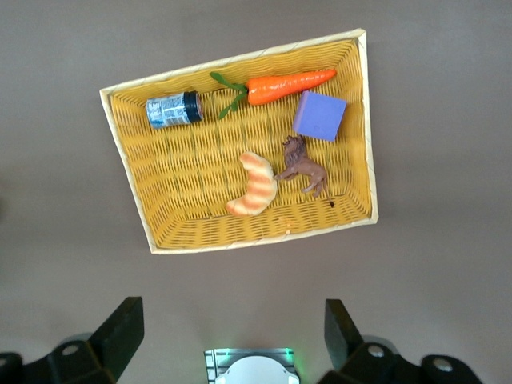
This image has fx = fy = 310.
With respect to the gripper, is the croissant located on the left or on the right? right
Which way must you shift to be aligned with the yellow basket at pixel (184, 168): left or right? left
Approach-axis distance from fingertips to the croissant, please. 14.0 in
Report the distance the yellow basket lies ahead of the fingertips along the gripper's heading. 15.6 in
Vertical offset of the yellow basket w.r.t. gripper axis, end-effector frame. 2.3 in up
